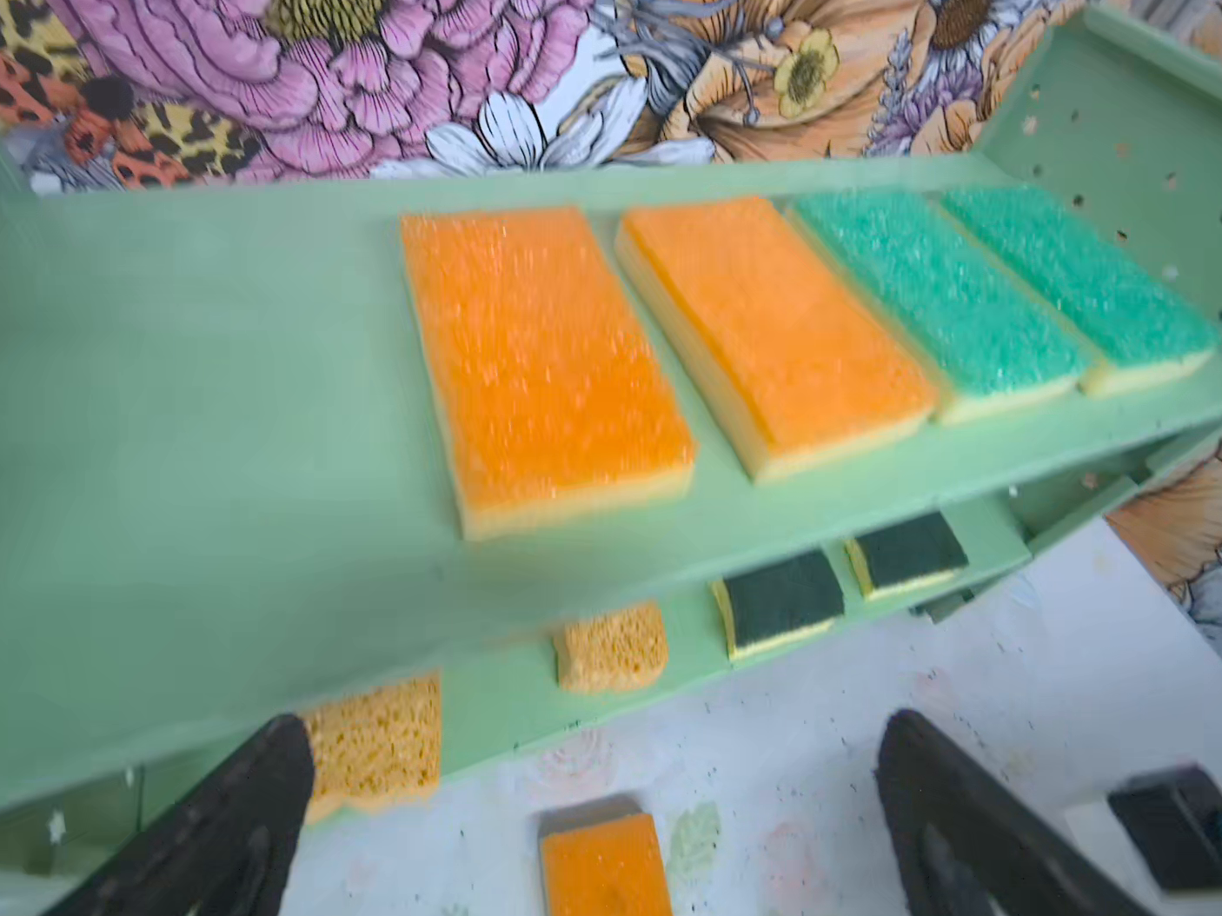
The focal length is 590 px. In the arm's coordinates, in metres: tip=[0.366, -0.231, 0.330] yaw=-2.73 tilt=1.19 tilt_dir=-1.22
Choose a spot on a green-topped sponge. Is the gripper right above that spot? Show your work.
Green-topped sponge: pixel (1155, 339)
Spot straight below the gripper: (501, 905)
Gap right in the image ~ 0.236 m
Gap up in the image ~ 0.155 m
Image right, in the arm's axes = (cos(yaw), sin(yaw)) = (cos(-2.73), sin(-2.73)) = (-0.916, -0.400)
Image up, in the arm's axes = (-sin(yaw), cos(yaw)) = (0.400, -0.916)
Move = gap right * image right + gap up * image up = 0.236 * (-0.916, -0.400) + 0.155 * (0.400, -0.916) = (-0.154, -0.236) m
Target = tip + move = (0.366, -0.231) + (-0.154, -0.236) = (0.212, -0.467) m
Distance to move = sqrt((-0.154)**2 + (-0.236)**2) = 0.282 m
Lined up (within 0.02 m)? 0.282 >= 0.02, so no
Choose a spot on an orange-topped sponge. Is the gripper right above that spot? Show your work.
Orange-topped sponge: pixel (564, 426)
Spot straight below the gripper: (501, 905)
Gap right in the image ~ -0.004 m
Gap up in the image ~ 0.085 m
Image right, in the arm's axes = (cos(yaw), sin(yaw)) = (cos(-2.73), sin(-2.73)) = (-0.916, -0.400)
Image up, in the arm's axes = (-sin(yaw), cos(yaw)) = (0.400, -0.916)
Move = gap right * image right + gap up * image up = -0.004 * (-0.916, -0.400) + 0.085 * (0.400, -0.916) = (0.038, -0.076) m
Target = tip + move = (0.366, -0.231) + (0.038, -0.076) = (0.404, -0.307) m
Distance to move = sqrt(0.038**2 + (-0.076)**2) = 0.085 m
Lined up (within 0.02 m)? 0.085 >= 0.02, so no
